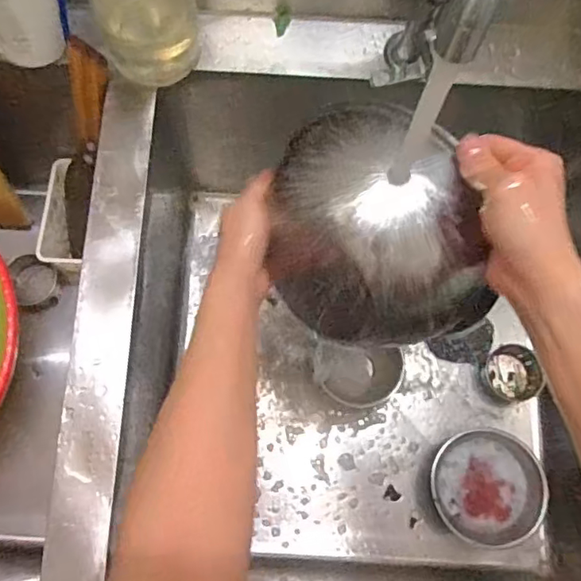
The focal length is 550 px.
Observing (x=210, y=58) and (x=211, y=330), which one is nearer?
(x=211, y=330)

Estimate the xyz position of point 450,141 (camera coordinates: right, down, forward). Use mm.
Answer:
(109, -102, 393)

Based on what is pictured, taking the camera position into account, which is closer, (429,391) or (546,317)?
(546,317)

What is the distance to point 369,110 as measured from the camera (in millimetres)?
416

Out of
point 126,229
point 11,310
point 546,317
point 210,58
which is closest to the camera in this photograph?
point 546,317

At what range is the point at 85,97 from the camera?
55.1cm

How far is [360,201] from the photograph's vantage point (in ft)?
1.265

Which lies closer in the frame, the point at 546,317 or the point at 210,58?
the point at 546,317

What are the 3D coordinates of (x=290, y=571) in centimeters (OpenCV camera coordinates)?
(-0.1, 35.0, 67.5)

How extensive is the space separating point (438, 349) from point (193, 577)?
54.8cm

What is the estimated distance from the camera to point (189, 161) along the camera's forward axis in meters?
0.789

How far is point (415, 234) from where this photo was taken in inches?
15.06

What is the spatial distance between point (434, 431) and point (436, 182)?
0.443 meters

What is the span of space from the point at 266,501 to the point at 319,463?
0.083 metres

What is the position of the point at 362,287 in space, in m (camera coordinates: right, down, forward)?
(0.051, -0.001, 0.403)

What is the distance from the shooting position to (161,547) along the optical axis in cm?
27.8

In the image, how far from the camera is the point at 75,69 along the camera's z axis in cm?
53.2

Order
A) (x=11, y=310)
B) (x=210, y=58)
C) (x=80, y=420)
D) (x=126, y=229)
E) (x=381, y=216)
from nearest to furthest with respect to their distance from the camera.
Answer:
1. (x=381, y=216)
2. (x=80, y=420)
3. (x=126, y=229)
4. (x=210, y=58)
5. (x=11, y=310)

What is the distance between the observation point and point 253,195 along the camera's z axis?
446 mm

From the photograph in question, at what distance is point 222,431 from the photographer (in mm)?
338

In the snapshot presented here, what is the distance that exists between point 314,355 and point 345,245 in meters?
0.385

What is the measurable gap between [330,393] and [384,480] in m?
0.129

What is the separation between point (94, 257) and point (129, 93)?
0.559 feet
